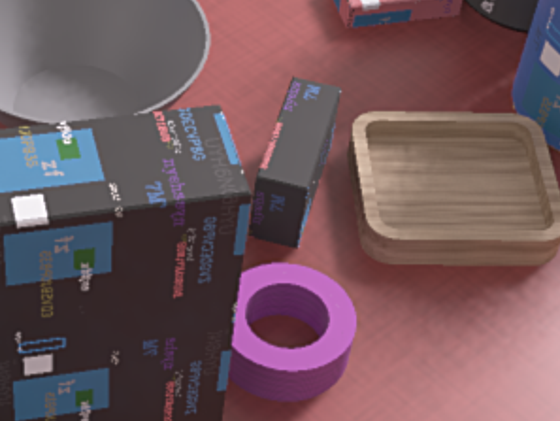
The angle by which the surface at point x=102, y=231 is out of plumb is 0°.
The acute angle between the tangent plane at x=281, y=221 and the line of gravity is 0°.
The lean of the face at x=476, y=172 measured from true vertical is 90°.
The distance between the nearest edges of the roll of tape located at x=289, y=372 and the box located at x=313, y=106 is 25 mm.
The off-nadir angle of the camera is 44°.
